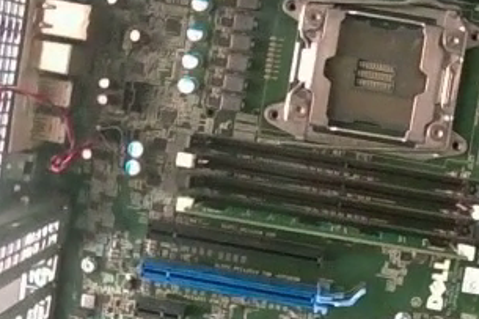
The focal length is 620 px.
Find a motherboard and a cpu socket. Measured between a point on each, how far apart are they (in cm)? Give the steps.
Motherboard: at (338, 82), depth ≈ 31.4 cm
Cpu socket: at (376, 69), depth ≈ 31.5 cm
Gap in the image plane ≈ 2.0 cm
Depth gap = 31.5 − 31.4 = 0.1 cm
Total distance = √(gap in the image plane² + depth gap²) = √(2.0² + 0.1²) = 2.0 cm
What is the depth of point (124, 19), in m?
0.32
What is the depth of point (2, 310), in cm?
26.7
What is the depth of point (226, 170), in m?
0.32
